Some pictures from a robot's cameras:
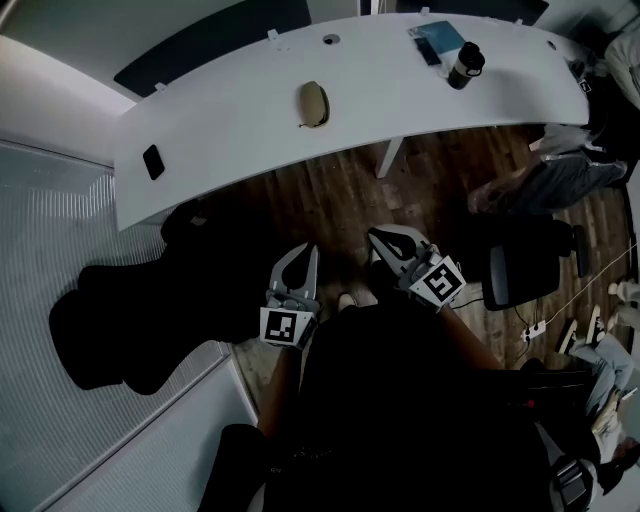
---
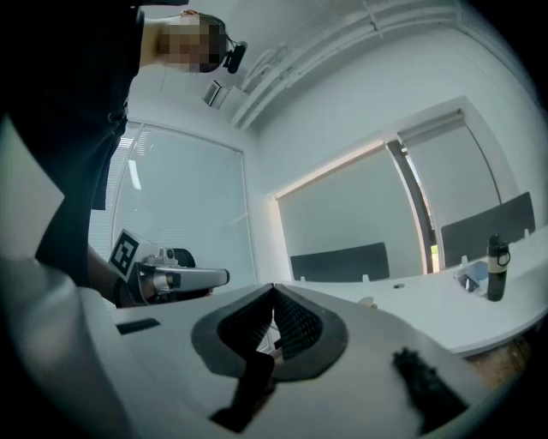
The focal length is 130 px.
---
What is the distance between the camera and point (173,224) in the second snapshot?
85.1 cm.
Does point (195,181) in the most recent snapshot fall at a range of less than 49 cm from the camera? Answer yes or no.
No.
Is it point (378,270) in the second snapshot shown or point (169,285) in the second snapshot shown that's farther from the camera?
Point (378,270) in the second snapshot shown.
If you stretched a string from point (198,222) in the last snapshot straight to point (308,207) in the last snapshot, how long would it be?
103.7 cm.
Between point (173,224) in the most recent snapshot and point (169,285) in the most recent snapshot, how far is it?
97.2 cm.
